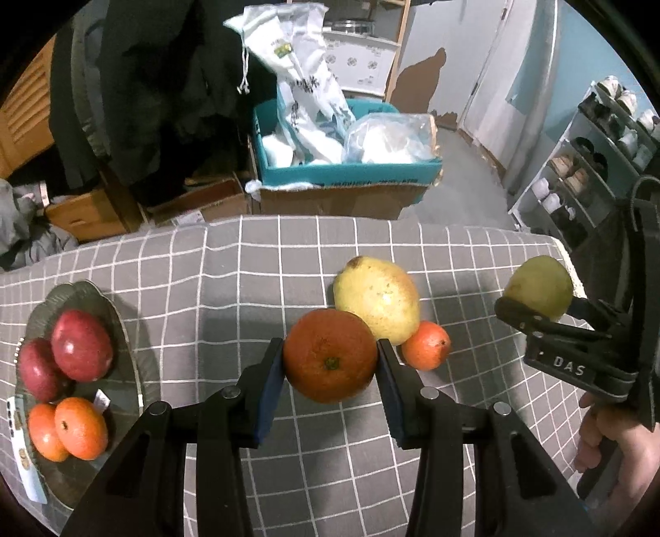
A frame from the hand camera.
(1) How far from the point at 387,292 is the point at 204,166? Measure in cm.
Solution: 73.6 cm
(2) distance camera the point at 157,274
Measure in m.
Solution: 0.218 m
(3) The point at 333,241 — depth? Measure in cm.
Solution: 26.4 cm
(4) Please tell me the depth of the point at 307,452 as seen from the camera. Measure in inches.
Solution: 6.6 in
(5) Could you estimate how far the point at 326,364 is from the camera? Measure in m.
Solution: 0.094 m
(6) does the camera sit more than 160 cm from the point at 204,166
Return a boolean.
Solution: False
